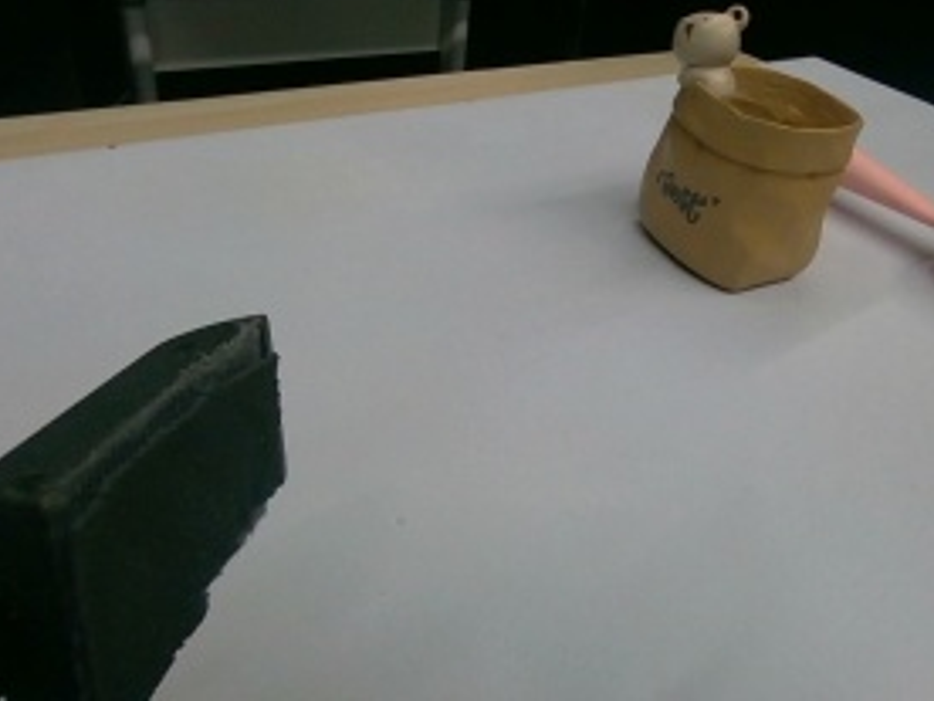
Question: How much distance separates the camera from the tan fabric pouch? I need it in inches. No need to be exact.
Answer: 11 inches.

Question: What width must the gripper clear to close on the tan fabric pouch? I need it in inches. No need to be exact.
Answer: 3 inches.

